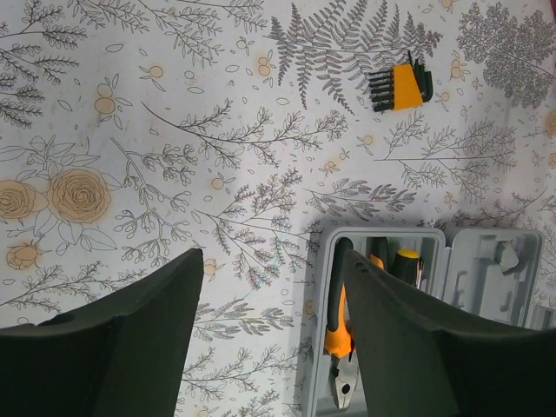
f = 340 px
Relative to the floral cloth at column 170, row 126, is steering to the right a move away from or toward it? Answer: away from
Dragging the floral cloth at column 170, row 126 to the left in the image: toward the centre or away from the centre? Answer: away from the centre
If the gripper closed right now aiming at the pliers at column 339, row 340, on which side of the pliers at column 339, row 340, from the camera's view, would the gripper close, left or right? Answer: left
